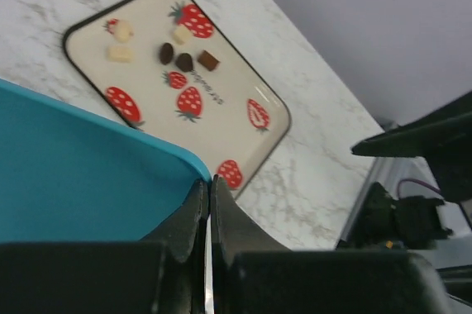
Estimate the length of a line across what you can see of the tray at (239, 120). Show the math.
True size ≈ 35.7 cm
Opposite edges: (110, 7), (258, 167)
Size in pixels = √((258 − 110)² + (167 − 7)²) = 218 px
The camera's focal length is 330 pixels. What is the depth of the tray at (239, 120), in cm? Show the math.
Distance = focal length × true size ÷ size in pixels = 330 × 35.7 ÷ 218 = 54.0 cm
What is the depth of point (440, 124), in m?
0.214
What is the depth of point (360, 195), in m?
0.665
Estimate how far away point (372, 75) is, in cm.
77.1
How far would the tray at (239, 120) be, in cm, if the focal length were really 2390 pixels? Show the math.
Distance = focal length × true size ÷ size in pixels = 2390 × 35.7 ÷ 218 = 391.4 cm
